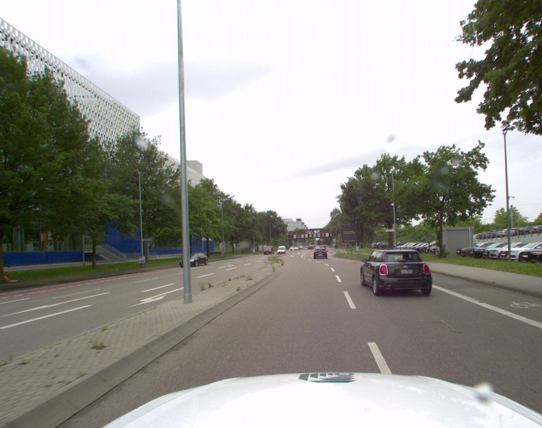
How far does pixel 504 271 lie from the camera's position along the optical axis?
13.7 m

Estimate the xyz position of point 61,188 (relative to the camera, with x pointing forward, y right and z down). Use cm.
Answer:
(2697, -1451, -164)

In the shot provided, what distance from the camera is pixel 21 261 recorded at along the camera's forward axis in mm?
46930

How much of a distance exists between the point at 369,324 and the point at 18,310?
36.2 feet

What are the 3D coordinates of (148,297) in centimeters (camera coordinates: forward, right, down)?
(1177, -394, 277)

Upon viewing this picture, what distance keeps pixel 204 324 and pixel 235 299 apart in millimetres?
2699

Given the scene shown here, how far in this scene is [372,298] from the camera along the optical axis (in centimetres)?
911

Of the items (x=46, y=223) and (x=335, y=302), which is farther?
(x=46, y=223)

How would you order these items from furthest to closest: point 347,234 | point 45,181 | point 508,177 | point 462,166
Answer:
point 347,234
point 45,181
point 462,166
point 508,177

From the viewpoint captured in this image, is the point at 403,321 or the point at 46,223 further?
the point at 46,223

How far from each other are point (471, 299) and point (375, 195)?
35546 millimetres

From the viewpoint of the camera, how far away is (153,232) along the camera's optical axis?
49.4m

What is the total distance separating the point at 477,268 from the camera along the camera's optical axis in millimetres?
15666

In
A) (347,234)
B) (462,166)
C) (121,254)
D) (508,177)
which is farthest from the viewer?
(121,254)

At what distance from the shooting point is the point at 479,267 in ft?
52.7

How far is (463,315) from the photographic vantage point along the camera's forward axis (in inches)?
253

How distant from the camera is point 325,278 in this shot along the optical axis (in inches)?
598

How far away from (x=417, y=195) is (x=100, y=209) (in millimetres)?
27434

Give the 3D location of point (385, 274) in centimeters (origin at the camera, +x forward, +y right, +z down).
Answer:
(855, 308, 158)

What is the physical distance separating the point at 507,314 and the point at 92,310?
34.6 ft

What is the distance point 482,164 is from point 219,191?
5244 centimetres

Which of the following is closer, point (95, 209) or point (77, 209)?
point (77, 209)

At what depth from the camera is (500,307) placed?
7.01 m
